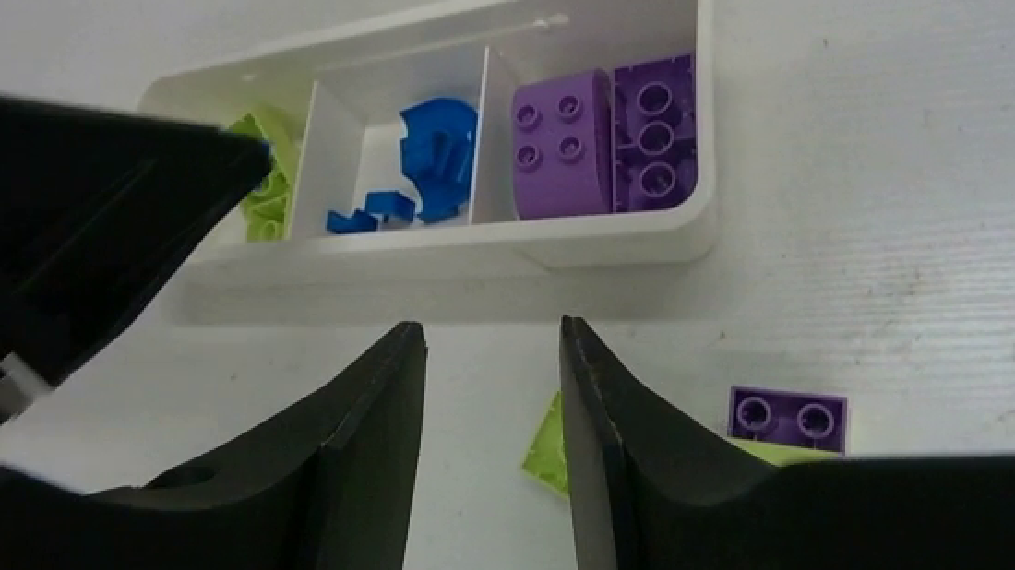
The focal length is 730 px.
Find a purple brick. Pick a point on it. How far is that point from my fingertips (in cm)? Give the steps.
Where the fingertips would meet: at (490, 336), depth: about 14.9 cm
Purple brick: at (560, 115), depth: about 25.4 cm
Ahead = object depth - fingertip depth = 25.4 - 14.9 = 10.5 cm
Right of the fingertips: about 2.0 cm
Down from the fingertips: about -6.3 cm
Straight-line distance = sqrt(ahead^2 + right^2 + down^2) = sqrt(10.5^2 + 2.0^2 + (-6.3)^2) = 12.4 cm
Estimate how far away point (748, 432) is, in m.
0.20
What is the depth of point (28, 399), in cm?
16.2
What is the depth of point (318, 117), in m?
0.32
